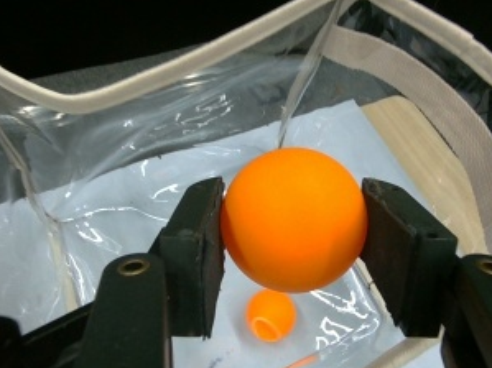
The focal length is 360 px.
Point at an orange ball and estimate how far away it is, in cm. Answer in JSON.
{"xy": [272, 314], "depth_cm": 27.3}
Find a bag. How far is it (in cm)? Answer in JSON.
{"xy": [56, 173], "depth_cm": 30.3}
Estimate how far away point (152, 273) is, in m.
0.07
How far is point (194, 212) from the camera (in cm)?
7.8
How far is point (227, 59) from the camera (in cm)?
19.2
